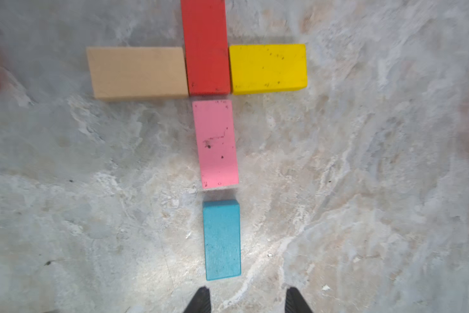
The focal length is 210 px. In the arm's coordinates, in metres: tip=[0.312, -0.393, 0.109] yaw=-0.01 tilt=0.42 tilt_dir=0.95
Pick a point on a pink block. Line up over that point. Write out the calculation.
Pink block: at (213, 123)
Going straight down, the gripper lands at: (224, 226)
Error right in the picture ≈ -0.008 m
Error up in the picture ≈ 0.076 m
Picture right, in the arm's axes = (cos(yaw), sin(yaw)) = (cos(-0.01), sin(-0.01)) = (1.000, -0.010)
Picture up, in the arm's axes = (-sin(yaw), cos(yaw)) = (0.010, 1.000)
Move = error right · picture right + error up · picture up = -0.008 · (1.000, -0.010) + 0.076 · (0.010, 1.000) = (-0.007, 0.076) m
Goal = tip + move = (0.312, -0.393) + (-0.007, 0.076) = (0.305, -0.317) m
Distance to move = √((-0.007)² + 0.076²) = 0.076 m
Already lined up (within 0.02 m)? 0.076 ≥ 0.02, so no
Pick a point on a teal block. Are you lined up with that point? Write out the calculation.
Teal block: at (220, 212)
Going straight down, the gripper lands at: (224, 226)
Error right in the picture ≈ -0.004 m
Error up in the picture ≈ 0.011 m
Picture right, in the arm's axes = (cos(yaw), sin(yaw)) = (cos(-0.01), sin(-0.01)) = (1.000, -0.010)
Picture up, in the arm's axes = (-sin(yaw), cos(yaw)) = (0.010, 1.000)
Move = error right · picture right + error up · picture up = -0.004 · (1.000, -0.010) + 0.011 · (0.010, 1.000) = (-0.004, 0.011) m
Goal = tip + move = (0.312, -0.393) + (-0.004, 0.011) = (0.308, -0.382) m
Distance to move = √((-0.004)² + 0.011²) = 0.012 m
Lined up (within 0.02 m)? 0.012 < 0.02, so yes
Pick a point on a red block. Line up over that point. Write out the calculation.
Red block: at (203, 7)
Going straight down, the gripper lands at: (224, 226)
Error right in the picture ≈ -0.012 m
Error up in the picture ≈ 0.148 m
Picture right, in the arm's axes = (cos(yaw), sin(yaw)) = (cos(-0.01), sin(-0.01)) = (1.000, -0.010)
Picture up, in the arm's axes = (-sin(yaw), cos(yaw)) = (0.010, 1.000)
Move = error right · picture right + error up · picture up = -0.012 · (1.000, -0.010) + 0.148 · (0.010, 1.000) = (-0.011, 0.148) m
Goal = tip + move = (0.312, -0.393) + (-0.011, 0.148) = (0.301, -0.245) m
Distance to move = √((-0.011)² + 0.148²) = 0.148 m
Already lined up (within 0.02 m)? 0.148 ≥ 0.02, so no
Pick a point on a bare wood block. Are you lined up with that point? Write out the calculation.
Bare wood block: at (133, 72)
Going straight down, the gripper lands at: (224, 226)
Error right in the picture ≈ -0.059 m
Error up in the picture ≈ 0.105 m
Picture right, in the arm's axes = (cos(yaw), sin(yaw)) = (cos(-0.01), sin(-0.01)) = (1.000, -0.010)
Picture up, in the arm's axes = (-sin(yaw), cos(yaw)) = (0.010, 1.000)
Move = error right · picture right + error up · picture up = -0.059 · (1.000, -0.010) + 0.105 · (0.010, 1.000) = (-0.058, 0.106) m
Goal = tip + move = (0.312, -0.393) + (-0.058, 0.106) = (0.254, -0.287) m
Distance to move = √((-0.058)² + 0.106²) = 0.121 m
Lined up (within 0.02 m)? 0.121 ≥ 0.02, so no
